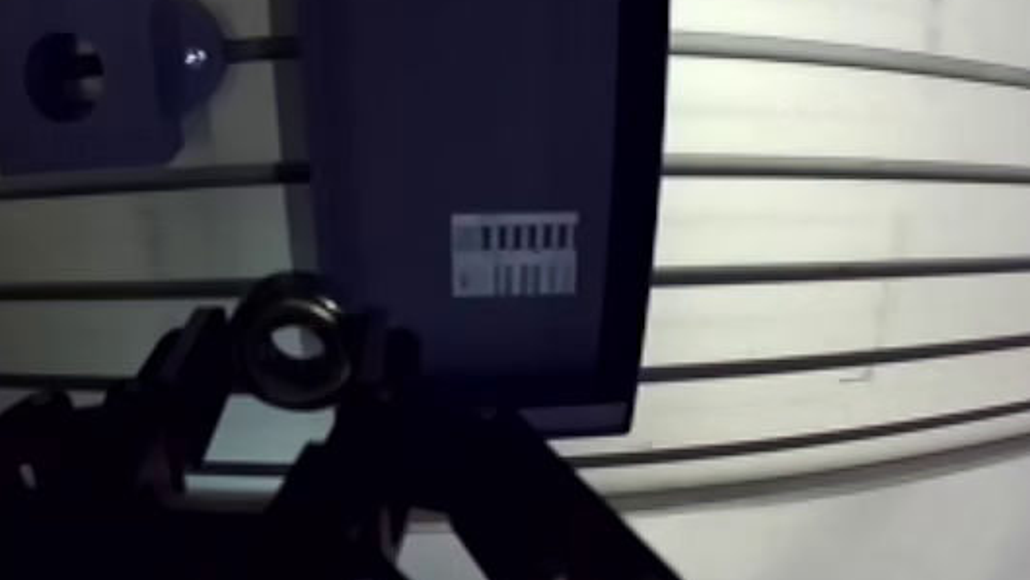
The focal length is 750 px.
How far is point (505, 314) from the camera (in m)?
0.309
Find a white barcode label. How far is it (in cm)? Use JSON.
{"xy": [513, 246], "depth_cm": 29.6}
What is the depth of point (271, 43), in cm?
27.3
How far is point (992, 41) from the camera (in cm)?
26.1
